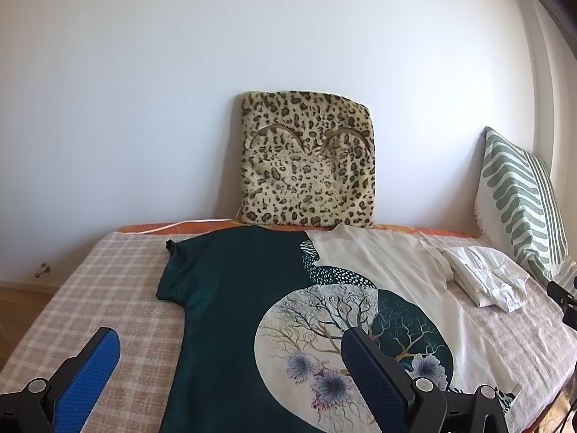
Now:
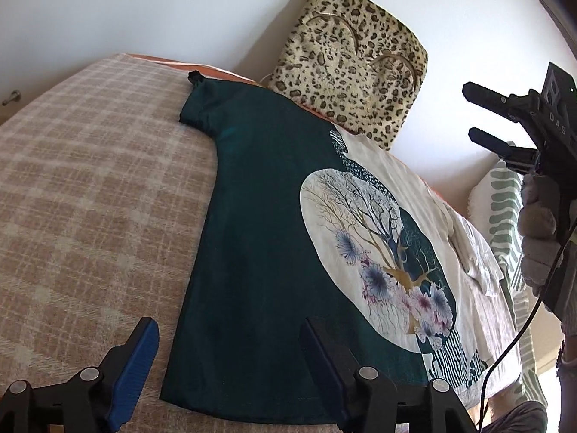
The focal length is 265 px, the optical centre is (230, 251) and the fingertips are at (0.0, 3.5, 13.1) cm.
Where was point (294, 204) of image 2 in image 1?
[248, 346]
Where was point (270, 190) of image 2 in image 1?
[227, 341]
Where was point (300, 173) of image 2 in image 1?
[259, 312]
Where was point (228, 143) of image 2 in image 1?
[193, 309]
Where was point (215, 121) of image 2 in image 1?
[183, 291]
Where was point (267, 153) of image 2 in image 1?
[228, 306]
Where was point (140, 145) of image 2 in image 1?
[131, 329]
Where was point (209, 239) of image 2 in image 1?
[175, 393]
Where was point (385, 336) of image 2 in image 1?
out of view
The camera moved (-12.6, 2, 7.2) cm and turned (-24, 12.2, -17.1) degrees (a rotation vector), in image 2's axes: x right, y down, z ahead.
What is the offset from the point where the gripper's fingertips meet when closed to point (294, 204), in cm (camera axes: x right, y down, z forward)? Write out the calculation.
In image 1: (248, 346)
Lens distortion: small
With the camera's turn undone = (248, 346) rotated by (24, -12.2, 17.1) degrees = (180, 226)
Disparity in x = 180 − 294 = -114 px
Pixels from centre = 180 − 230 = -50 px
Depth = (focal length × move right − pixels from centre × move ahead) ÷ disparity = (265 × (-12.6) − (-50) × 7.2) ÷ (-114) = (-3339 − (-360)) ÷ (-114) = -2979 ÷ (-114) = 26.1 cm
Right of the camera ≈ 6.5 cm
Down from the camera ≈ -4.8 cm
Offset = (right, down, depth) − fingertips = (6.5, -4.8, 26.1) − (0.0, 3.5, 13.1) = (6.5, -8.3, 13.0) cm
Between the fingers? no
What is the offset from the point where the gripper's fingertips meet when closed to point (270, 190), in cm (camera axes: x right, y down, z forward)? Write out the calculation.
In image 1: (227, 341)
Lens distortion: small
With the camera's turn undone = (227, 341) rotated by (24, -12.2, 17.1) degrees = (161, 216)
Disparity in x = 161 − 270 = -109 px
Pixels from centre = 161 − 230 = -69 px
Depth = (focal length × move right − pixels from centre × move ahead) ÷ disparity = (265 × (-12.6) − (-69) × 7.2) ÷ (-109) = (-3339 − (-496.8)) ÷ (-109) = -2842.2 ÷ (-109) = 26.1 cm
Right of the camera = (x − centre x) × depth ÷ focal length = (270 − 230) × 26.1 ÷ 265 = 3.9 cm
Down from the camera = (y − centre y) × depth ÷ focal length = (190 − 251) × 26.1 ÷ 265 = -6.0 cm
Offset = (right, down, depth) − fingertips = (3.9, -6.0, 26.1) − (0.0, 3.5, 13.1) = (3.9, -9.5, 13.0) cm
Between the fingers? no
